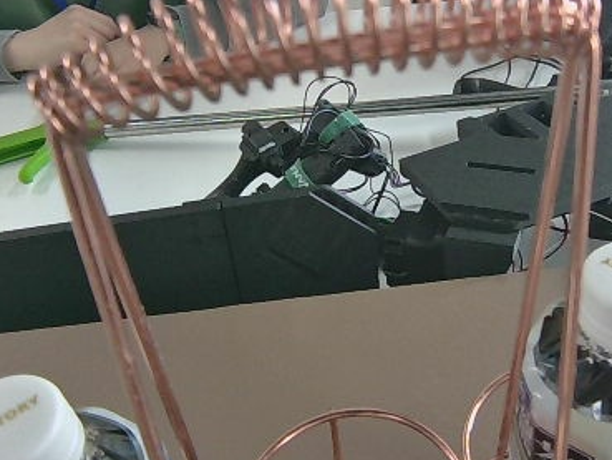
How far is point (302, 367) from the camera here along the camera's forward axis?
1.574 ft

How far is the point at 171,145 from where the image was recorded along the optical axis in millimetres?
878

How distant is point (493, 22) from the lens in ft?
0.402

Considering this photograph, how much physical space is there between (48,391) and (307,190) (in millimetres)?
349

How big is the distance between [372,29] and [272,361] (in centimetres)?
38.1

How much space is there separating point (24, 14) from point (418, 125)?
66.7cm

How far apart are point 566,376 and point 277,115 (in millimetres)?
703

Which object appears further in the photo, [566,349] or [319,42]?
[566,349]

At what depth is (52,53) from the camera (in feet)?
3.120

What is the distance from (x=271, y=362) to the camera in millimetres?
485

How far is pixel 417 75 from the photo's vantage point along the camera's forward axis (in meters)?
0.960

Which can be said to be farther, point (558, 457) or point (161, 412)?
point (161, 412)

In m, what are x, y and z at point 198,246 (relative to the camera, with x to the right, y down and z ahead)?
(-0.075, 0.011, 0.553)

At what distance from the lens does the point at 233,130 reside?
88.8cm

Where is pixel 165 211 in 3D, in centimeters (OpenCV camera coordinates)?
(-9.5, -1.3, 53.9)

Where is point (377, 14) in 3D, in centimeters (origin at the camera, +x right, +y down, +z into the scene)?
(1.2, -3.5, 12.4)

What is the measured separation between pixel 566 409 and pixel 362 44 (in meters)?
0.100

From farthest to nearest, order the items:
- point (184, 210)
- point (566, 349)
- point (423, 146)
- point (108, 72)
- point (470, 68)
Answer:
point (470, 68)
point (423, 146)
point (184, 210)
point (566, 349)
point (108, 72)

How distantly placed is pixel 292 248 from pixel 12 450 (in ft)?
1.229

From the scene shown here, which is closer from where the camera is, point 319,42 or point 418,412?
point 319,42

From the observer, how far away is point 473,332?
48.5 cm

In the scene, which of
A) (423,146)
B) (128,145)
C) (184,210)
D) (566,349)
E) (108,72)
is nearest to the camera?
(108,72)

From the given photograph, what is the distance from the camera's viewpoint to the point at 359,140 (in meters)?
0.653
